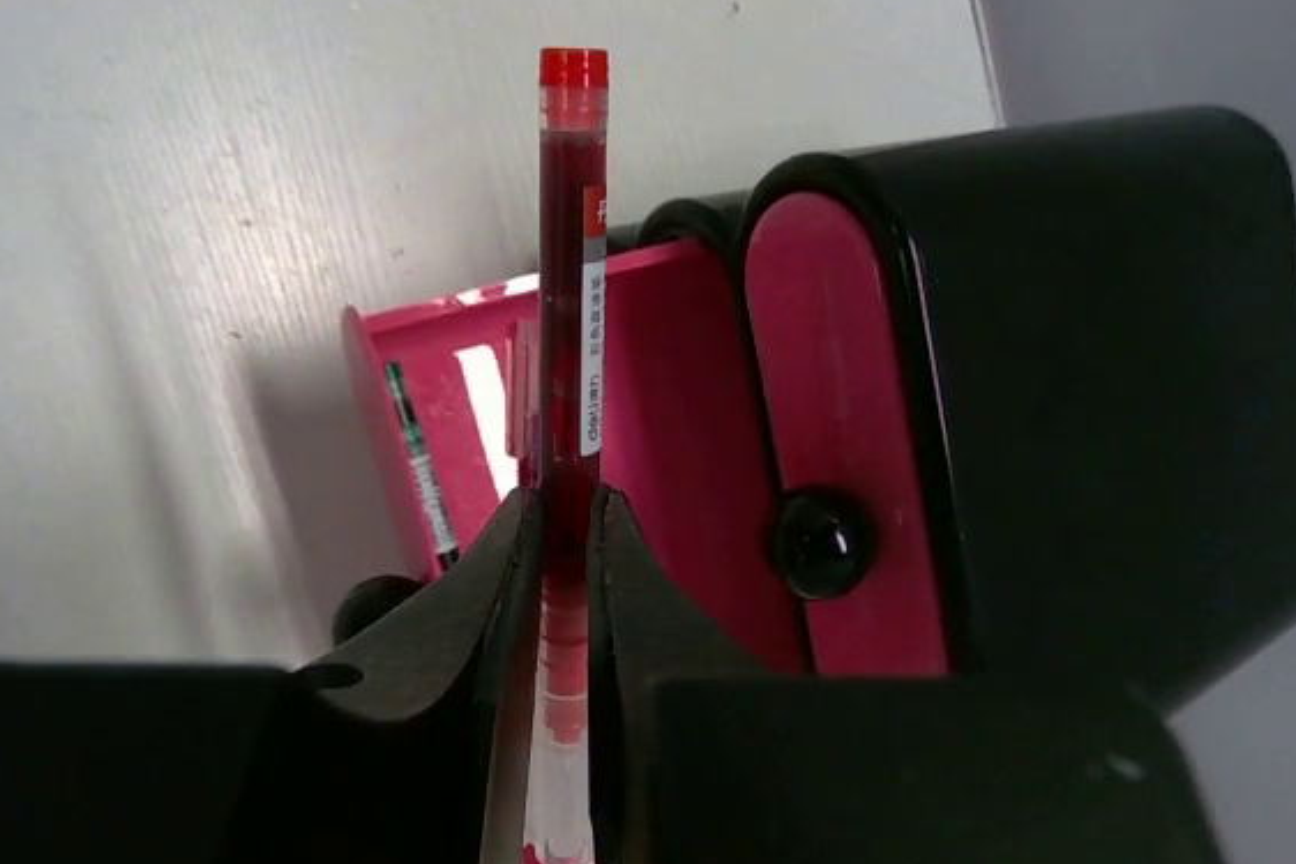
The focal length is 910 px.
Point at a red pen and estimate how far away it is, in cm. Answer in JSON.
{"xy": [566, 305], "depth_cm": 12.9}
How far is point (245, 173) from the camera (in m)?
0.309
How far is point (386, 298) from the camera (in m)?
0.334
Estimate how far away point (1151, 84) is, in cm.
46.2
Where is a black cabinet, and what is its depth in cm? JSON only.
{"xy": [1091, 374], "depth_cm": 24.5}
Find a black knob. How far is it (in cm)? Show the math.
Pixel: (812, 540)
Endpoints: (823, 489), (823, 597)
Span in the image = 597 - 489 = 108 px
Real span ~ 2.8 cm
Distance from the camera = focal length * real span / span in the image = 910 * 2.8 / 108 = 23.6 cm
